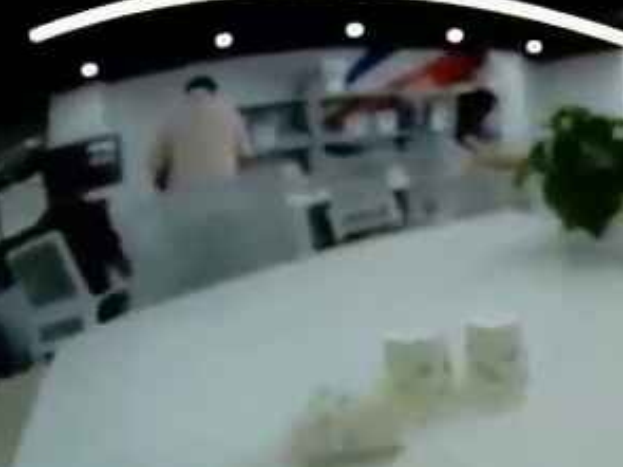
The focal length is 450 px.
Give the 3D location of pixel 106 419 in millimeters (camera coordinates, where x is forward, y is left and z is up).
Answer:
(519, 289, -212)

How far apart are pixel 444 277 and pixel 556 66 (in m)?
6.801

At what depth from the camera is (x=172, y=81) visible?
494.6cm

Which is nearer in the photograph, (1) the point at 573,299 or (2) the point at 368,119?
(1) the point at 573,299

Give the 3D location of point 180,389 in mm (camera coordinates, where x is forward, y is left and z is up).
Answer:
(555, 183, -188)

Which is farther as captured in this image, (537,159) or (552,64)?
(552,64)

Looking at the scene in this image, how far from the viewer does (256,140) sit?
5240mm

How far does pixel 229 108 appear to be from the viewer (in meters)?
2.463

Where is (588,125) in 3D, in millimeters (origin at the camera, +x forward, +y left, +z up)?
(699, -478, 224)

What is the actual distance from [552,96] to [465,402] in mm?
7172

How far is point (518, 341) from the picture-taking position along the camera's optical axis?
341 millimetres

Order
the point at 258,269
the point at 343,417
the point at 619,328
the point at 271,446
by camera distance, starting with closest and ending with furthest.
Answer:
the point at 343,417, the point at 271,446, the point at 619,328, the point at 258,269

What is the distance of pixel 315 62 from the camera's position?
5.450 metres

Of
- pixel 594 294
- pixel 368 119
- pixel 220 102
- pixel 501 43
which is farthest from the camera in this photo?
pixel 501 43

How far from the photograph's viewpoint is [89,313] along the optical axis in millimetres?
1318

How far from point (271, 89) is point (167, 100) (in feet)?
4.068

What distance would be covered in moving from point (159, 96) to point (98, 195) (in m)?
2.507

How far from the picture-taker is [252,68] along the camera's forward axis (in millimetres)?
5227

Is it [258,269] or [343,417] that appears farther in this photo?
[258,269]

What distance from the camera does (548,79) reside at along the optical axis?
6.185 metres

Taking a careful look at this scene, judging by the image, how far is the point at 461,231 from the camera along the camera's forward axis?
1.166m

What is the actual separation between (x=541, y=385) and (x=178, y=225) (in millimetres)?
923

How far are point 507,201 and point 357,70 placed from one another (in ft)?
15.186
